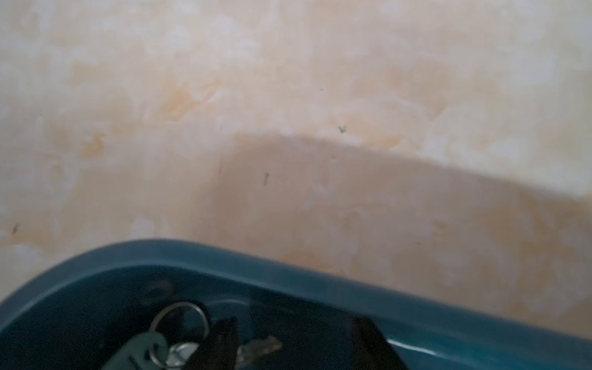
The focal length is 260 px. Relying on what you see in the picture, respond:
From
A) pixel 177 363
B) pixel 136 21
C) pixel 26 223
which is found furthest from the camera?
pixel 136 21

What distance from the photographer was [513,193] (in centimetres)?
12.9

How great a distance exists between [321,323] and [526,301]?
92mm

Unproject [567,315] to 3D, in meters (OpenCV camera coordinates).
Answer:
(0.119, 0.054, 0.115)

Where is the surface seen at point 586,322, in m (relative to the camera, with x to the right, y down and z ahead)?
(0.126, 0.056, 0.114)

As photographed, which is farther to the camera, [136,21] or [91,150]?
[136,21]

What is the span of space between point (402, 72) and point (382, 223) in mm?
83

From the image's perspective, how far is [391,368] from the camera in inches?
2.74

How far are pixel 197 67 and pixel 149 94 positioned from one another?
0.103 ft

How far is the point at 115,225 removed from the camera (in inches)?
5.05

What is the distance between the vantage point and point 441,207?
12.8 cm

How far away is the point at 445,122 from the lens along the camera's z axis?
5.52 inches

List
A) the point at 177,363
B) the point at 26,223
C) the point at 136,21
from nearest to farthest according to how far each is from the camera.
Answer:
the point at 177,363 → the point at 26,223 → the point at 136,21

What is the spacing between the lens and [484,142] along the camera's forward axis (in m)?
0.137

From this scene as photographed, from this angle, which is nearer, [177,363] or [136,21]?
[177,363]

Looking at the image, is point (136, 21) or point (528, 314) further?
point (136, 21)

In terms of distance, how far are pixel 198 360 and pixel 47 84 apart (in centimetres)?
17.6

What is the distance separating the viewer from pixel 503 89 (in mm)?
145

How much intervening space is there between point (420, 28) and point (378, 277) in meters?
0.138

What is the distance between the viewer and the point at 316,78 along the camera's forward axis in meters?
0.149

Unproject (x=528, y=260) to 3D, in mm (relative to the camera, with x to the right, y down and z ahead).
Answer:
(107, 33, 121)

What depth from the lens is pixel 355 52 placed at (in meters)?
0.153

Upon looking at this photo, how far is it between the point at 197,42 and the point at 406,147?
0.445ft
